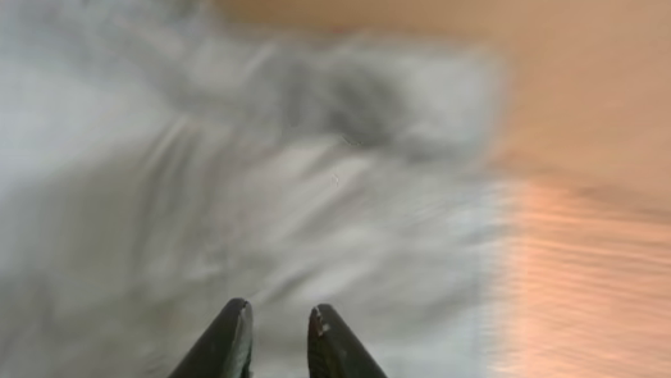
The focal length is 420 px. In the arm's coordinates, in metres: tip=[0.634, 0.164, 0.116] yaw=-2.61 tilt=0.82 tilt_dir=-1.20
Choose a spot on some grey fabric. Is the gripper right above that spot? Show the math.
Grey fabric: at (129, 199)
Where the gripper would land: (238, 321)
Error right in the image ≈ -0.062 m
Error up in the image ≈ 0.062 m
Image right, in the arm's axes = (cos(yaw), sin(yaw)) = (cos(-2.61), sin(-2.61)) = (-0.862, -0.507)
Image up, in the arm's axes = (-sin(yaw), cos(yaw)) = (0.507, -0.862)
Move = error right × image right + error up × image up = -0.062 × (-0.862, -0.507) + 0.062 × (0.507, -0.862) = (0.085, -0.022) m
New position = tip + move = (0.634, 0.164) + (0.085, -0.022) = (0.719, 0.142) m
Length of the move = √(0.085² + (-0.022)²) = 0.088 m
Lined up (within 0.02 m)? 0.088 ≥ 0.02, so no
